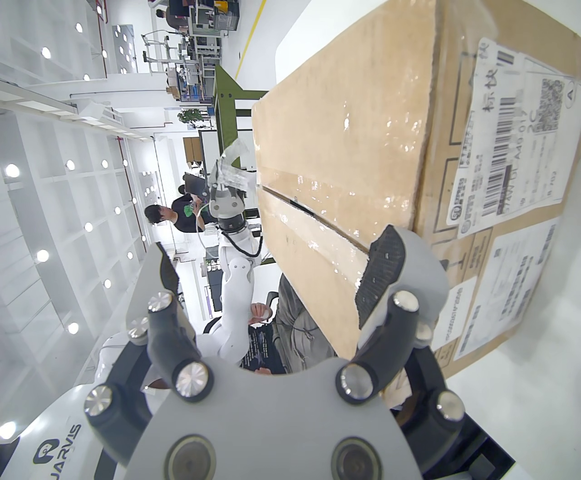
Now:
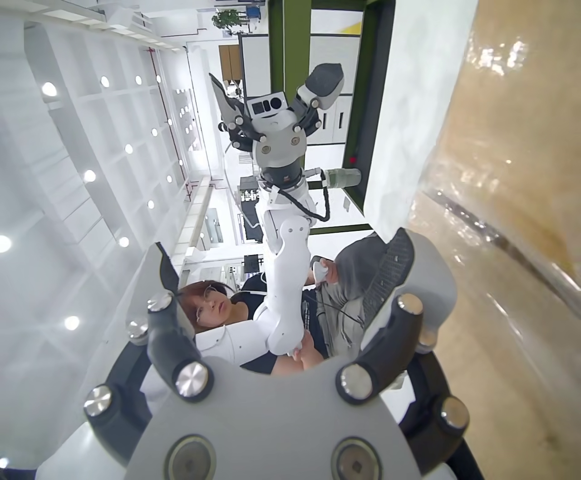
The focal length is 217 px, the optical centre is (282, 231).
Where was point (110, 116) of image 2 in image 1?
[73, 197]
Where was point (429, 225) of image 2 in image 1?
[265, 199]
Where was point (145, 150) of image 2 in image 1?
[106, 227]
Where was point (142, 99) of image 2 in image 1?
[107, 180]
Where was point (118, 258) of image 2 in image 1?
[65, 348]
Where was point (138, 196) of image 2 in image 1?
[93, 276]
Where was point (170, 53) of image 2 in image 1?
[138, 142]
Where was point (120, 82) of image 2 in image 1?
[86, 165]
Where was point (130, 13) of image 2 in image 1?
[101, 108]
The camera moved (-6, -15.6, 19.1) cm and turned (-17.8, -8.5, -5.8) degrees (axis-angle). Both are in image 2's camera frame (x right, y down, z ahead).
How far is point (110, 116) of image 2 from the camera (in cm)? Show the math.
Same point in image 1: (73, 197)
Lens distortion: too large to triangulate
Depth ≈ 438.8 cm
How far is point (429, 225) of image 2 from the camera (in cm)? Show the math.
Same point in image 1: (265, 199)
Lens distortion: too large to triangulate
Depth ≈ 13.4 cm
